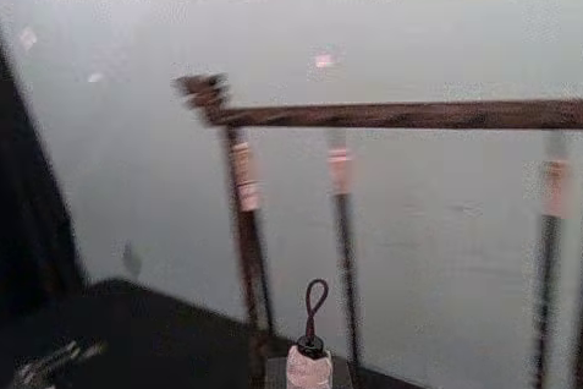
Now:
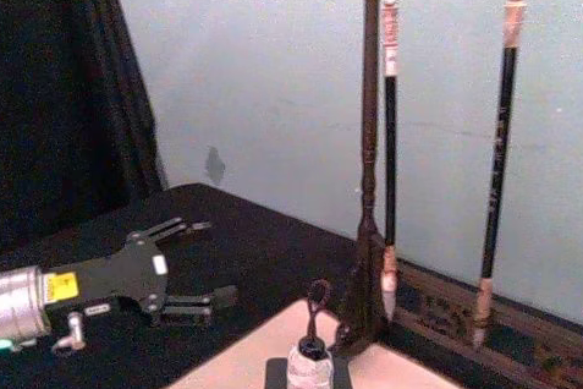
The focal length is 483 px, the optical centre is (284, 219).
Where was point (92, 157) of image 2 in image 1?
[4, 257]
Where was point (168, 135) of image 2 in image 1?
[83, 229]
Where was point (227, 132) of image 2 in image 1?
[139, 228]
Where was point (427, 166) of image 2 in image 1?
[321, 261]
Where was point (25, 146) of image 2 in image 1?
out of view
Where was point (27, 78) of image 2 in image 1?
out of view
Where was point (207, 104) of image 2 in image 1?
[117, 201]
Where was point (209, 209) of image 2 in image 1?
[125, 306]
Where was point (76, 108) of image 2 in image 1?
out of view
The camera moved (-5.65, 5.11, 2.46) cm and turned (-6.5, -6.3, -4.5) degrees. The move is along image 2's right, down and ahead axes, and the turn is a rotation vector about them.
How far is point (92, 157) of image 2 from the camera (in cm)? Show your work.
In image 1: (4, 257)
Lens distortion: small
With the camera's turn undone = (4, 257) rotated by (6.5, 6.3, 4.5) degrees = (71, 183)
Parallax in y = 183 − 157 = 26 px
Pixels from centre = 183 − 219 = -36 px
Depth = (focal length × move down − pixels from centre × move ahead) / parallax = (483 × 5.11 − (-36) × 2.46) / 26 = (2468.13 − (-88.56)) / 26 = 2556.69 / 26 = 98.3 cm
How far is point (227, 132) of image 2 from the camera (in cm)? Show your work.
In image 1: (139, 228)
Lens distortion: small
With the camera's turn undone = (139, 228) rotated by (6.5, 6.3, 4.5) degrees = (197, 164)
Parallax in y = 164 − 132 = 32 px
Pixels from centre = 164 − 219 = -55 px
Depth = (focal length × move down − pixels from centre × move ahead) / parallax = (483 × 5.11 − (-55) × 2.46) / 32 = (2468.13 − (-135.3)) / 32 = 2603.43 / 32 = 81.4 cm
